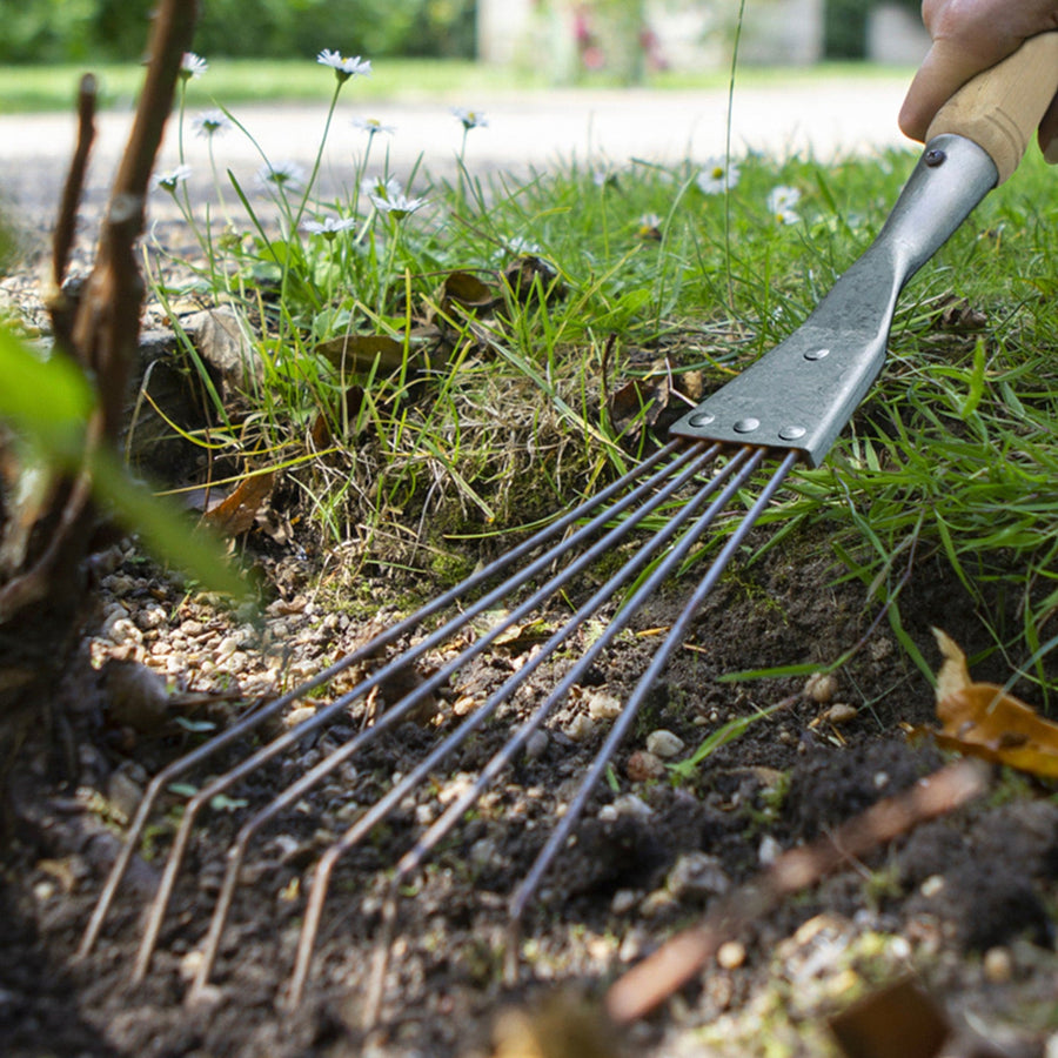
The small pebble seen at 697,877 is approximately 1.4 cm in width.
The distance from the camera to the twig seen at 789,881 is 28.8 cm.
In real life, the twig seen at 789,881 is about 8.7 cm long.
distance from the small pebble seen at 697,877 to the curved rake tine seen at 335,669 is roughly 9.4 cm
